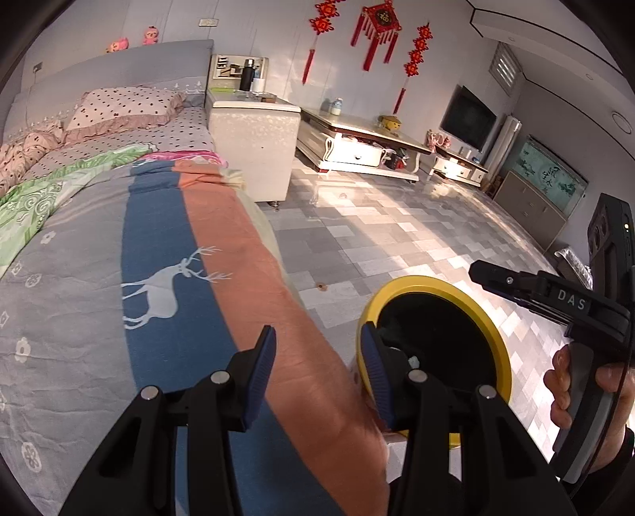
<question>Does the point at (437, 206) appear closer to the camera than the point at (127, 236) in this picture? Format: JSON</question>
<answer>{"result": false}</answer>
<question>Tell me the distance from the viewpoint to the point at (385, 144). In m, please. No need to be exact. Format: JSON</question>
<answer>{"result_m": 2.1}</answer>
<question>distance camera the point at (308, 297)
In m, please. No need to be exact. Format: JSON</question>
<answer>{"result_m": 1.0}</answer>
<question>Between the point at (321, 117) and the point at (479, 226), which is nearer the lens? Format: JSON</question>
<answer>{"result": "point at (321, 117)"}</answer>
